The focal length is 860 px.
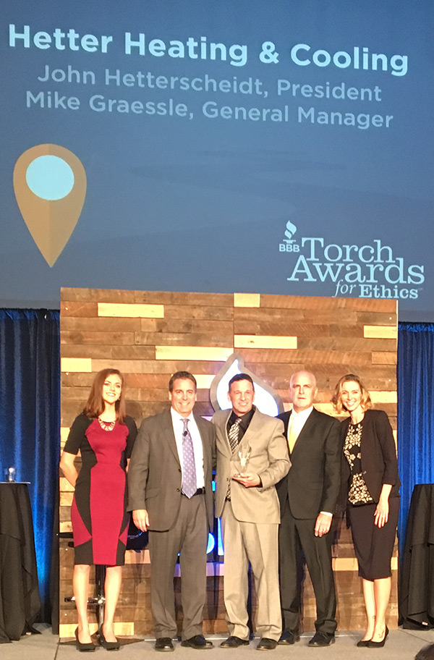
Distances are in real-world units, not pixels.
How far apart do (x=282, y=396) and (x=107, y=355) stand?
114 cm

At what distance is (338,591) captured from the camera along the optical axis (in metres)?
5.36

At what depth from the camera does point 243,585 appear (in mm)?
4875

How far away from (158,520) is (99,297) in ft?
4.75

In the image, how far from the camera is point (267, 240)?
6.12m

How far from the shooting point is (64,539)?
5199 millimetres

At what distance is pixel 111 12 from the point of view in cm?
595

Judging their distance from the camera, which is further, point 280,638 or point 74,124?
point 74,124

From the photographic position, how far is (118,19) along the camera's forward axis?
597 centimetres

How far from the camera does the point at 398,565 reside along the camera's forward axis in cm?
565

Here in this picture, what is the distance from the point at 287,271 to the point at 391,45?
187cm

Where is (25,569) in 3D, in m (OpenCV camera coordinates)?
(-1.15, 1.44, 5.18)

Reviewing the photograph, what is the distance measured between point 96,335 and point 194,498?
3.99 feet

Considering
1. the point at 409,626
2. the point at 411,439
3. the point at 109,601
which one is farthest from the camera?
the point at 411,439

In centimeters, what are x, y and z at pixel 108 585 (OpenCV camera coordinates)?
(-58, 138, 465)

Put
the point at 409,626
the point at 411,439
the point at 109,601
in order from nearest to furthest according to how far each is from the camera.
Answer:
the point at 109,601
the point at 409,626
the point at 411,439

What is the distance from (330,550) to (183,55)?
3.51 metres

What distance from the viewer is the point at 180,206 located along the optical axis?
6086 millimetres

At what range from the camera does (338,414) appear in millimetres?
5539

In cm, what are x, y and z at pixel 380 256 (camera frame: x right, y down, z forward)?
(118, -53, 624)

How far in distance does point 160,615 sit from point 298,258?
105 inches
